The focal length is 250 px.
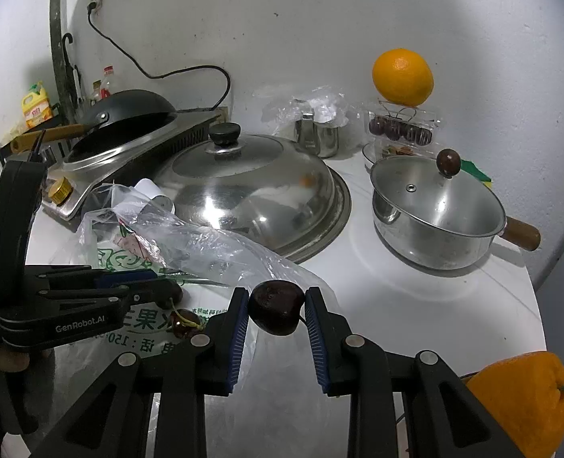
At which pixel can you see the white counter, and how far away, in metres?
[480,307], 0.182 metres

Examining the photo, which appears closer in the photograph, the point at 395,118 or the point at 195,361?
the point at 195,361

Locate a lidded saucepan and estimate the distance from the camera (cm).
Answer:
(436,215), 25.5 cm

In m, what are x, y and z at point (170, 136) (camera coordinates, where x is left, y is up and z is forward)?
(0.192, 0.160, 0.377)

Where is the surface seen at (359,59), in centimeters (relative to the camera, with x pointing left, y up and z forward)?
(-15.6, 33.6, 39.1)

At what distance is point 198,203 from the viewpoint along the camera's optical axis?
0.259 metres

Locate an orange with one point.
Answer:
(402, 76)

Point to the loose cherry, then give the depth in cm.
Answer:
[185,323], 16.9 cm

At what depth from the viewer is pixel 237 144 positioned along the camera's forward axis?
311 mm

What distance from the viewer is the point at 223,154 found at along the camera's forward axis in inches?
11.99

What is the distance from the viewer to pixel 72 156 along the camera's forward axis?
1.164 feet

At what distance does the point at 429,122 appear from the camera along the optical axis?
0.959 feet

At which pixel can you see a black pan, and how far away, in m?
[127, 115], 0.415 m

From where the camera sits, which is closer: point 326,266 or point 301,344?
point 301,344

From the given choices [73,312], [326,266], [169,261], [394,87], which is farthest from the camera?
[394,87]

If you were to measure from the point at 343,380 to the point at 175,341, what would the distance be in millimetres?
165

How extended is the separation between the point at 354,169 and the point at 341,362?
1.270 ft

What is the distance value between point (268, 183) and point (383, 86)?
226mm

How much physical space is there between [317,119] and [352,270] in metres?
0.257

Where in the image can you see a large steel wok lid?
[247,191]

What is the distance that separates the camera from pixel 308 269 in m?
0.242

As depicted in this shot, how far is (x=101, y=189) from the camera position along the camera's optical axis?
0.218 metres

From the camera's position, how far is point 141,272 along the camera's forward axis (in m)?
0.190
